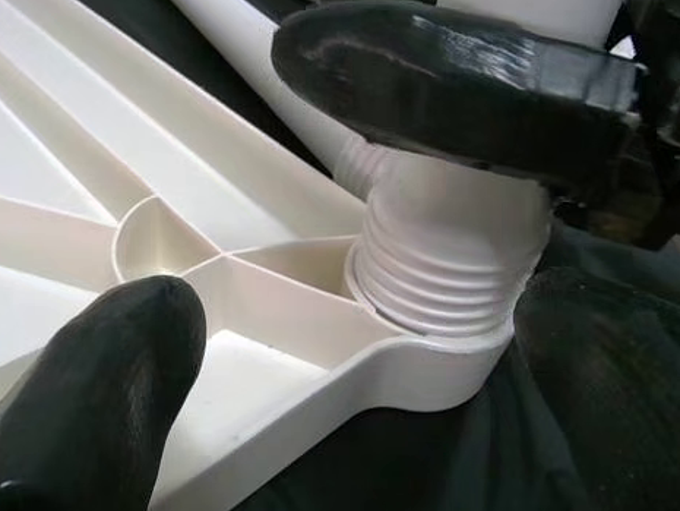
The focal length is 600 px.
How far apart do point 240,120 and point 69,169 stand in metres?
0.065

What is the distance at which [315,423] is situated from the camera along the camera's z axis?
0.470 ft

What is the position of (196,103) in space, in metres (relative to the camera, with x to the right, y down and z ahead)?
(-0.055, -0.058, 0.224)

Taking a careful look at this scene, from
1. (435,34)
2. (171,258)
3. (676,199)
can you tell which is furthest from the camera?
(171,258)

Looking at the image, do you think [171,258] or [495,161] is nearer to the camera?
[495,161]

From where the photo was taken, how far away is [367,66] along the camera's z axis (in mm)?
88

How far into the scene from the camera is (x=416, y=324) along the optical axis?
0.486 feet

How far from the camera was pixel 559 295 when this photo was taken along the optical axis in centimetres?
8.5

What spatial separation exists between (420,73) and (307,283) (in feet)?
0.299

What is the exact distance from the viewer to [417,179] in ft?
0.425

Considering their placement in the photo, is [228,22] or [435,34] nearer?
[435,34]

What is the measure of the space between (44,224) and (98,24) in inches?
5.34

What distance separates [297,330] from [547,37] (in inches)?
3.71

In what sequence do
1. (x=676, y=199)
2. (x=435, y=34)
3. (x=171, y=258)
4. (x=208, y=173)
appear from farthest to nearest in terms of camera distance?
(x=208, y=173) > (x=171, y=258) > (x=676, y=199) > (x=435, y=34)

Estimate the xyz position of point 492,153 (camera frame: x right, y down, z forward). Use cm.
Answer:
(2.3, -1.6, 9.1)

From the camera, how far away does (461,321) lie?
0.146m

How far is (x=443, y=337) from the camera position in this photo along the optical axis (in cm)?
14.9

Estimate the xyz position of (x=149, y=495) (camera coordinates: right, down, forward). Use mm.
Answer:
(-24, 31, 74)

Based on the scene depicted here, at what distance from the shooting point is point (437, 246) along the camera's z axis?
137 mm

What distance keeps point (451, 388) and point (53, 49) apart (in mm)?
245

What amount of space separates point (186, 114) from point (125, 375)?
0.584 feet

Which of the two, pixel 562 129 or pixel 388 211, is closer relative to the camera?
pixel 562 129

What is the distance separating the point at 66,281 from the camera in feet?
0.548
